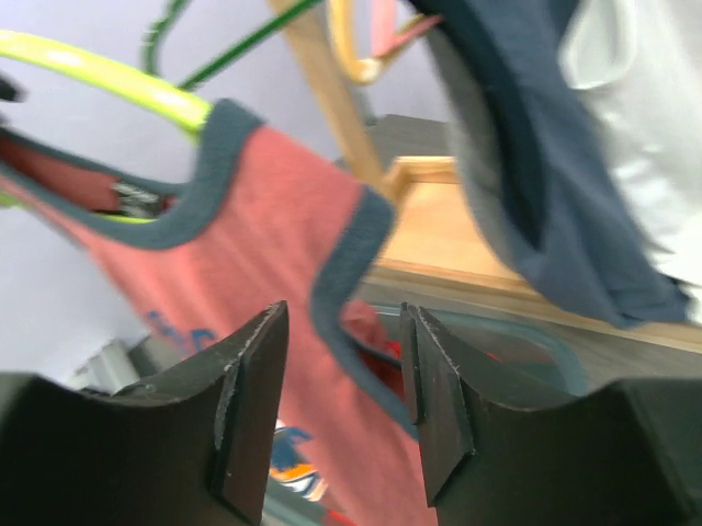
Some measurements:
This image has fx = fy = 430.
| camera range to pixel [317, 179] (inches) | 6 |
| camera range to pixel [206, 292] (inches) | 8 |
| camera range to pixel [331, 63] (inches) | 21 |
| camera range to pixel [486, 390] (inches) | 3 |
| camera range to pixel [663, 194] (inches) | 14 |
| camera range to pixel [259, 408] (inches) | 4 |
